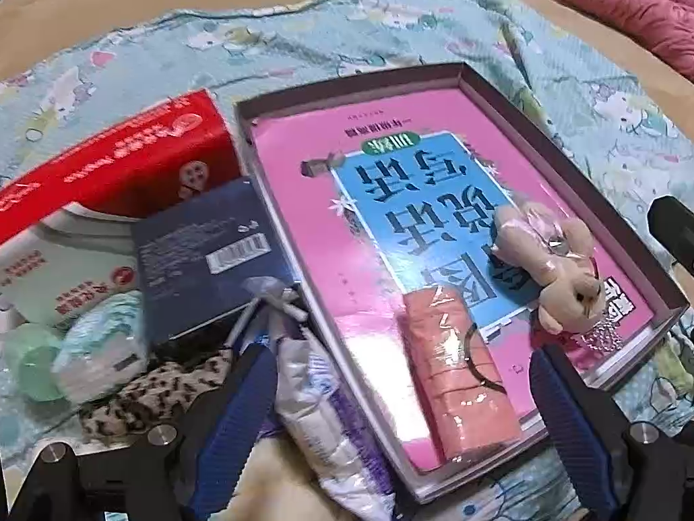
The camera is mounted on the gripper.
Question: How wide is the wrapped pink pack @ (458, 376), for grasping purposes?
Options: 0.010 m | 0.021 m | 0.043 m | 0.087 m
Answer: 0.043 m

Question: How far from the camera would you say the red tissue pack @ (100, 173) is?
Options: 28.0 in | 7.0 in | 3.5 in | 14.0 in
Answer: 7.0 in

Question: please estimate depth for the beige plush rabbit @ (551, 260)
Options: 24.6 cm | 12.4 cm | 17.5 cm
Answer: 24.6 cm

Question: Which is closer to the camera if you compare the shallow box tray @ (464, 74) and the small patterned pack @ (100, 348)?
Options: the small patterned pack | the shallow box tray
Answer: the small patterned pack

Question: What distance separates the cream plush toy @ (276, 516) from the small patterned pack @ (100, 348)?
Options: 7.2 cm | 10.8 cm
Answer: 10.8 cm

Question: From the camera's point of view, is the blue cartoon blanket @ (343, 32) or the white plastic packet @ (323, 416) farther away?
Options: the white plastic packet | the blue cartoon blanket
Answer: the blue cartoon blanket

